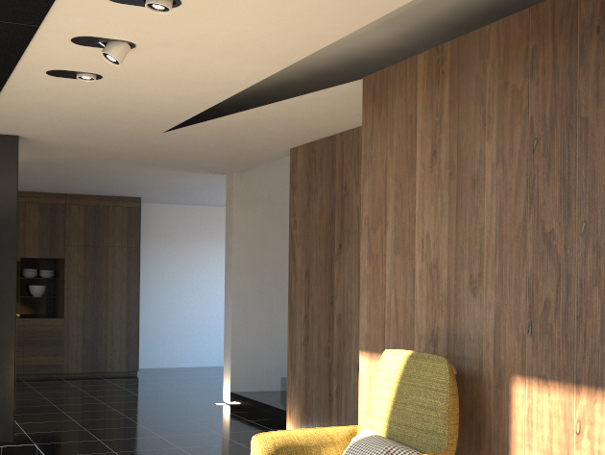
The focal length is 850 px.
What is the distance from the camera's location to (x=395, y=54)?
19.6ft

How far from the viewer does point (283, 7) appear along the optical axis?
396cm

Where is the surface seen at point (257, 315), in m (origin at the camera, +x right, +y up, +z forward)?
(-0.52, -1.04, 9.93)

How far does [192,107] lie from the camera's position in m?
6.20

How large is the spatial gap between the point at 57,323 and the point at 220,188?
321 centimetres

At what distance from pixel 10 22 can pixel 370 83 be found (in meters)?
2.14

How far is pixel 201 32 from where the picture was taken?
14.3ft

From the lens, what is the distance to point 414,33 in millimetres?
5492

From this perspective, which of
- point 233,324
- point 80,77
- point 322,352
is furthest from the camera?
point 233,324

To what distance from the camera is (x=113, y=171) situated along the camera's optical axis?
32.3 ft

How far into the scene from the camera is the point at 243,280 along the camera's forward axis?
9902 mm

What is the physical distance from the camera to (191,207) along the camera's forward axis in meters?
14.1

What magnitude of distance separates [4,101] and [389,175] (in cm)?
287

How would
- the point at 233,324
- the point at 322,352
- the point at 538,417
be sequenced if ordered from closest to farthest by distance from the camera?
the point at 538,417, the point at 322,352, the point at 233,324

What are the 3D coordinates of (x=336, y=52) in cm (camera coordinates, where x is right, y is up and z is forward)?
(23, 119, 594)

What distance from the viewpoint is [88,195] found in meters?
12.5

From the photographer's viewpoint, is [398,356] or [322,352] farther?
[322,352]

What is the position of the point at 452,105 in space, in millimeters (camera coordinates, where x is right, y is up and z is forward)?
(767, 622, 4470)

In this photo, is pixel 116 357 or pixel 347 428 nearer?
pixel 347 428

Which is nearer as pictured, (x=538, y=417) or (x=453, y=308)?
(x=538, y=417)

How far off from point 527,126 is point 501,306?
0.83m

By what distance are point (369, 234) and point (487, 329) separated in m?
1.22

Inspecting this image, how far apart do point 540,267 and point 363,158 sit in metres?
1.69
